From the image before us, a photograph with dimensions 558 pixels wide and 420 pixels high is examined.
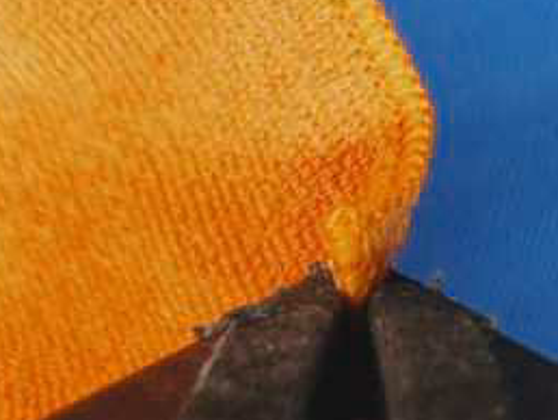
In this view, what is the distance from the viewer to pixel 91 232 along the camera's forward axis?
20.0 centimetres

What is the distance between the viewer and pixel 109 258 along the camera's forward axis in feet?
0.652

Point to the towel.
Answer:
[20,141]

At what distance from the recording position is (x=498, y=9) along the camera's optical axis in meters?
0.257

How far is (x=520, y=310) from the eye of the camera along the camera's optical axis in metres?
0.240

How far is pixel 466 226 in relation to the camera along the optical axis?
0.245 metres

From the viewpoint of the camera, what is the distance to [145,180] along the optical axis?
0.198 meters

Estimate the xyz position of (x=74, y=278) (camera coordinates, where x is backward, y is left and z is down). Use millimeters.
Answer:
(-201, 29, 10)

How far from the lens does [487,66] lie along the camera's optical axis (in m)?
0.254

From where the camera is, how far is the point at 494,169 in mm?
248
